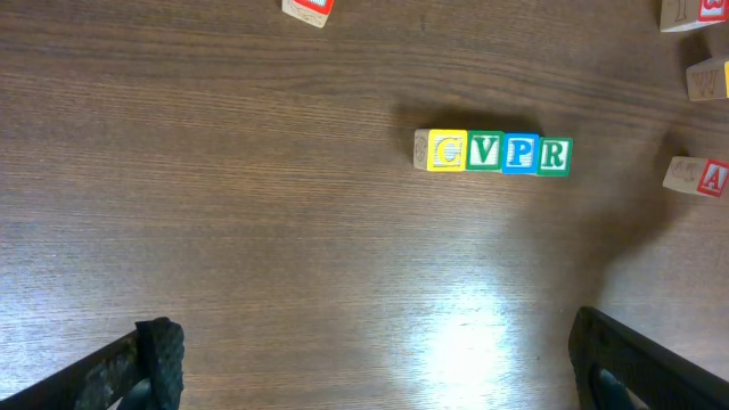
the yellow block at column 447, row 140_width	2.9 cm.
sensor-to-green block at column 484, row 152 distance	27.5 cm.
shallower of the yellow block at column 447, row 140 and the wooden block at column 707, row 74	The yellow block.
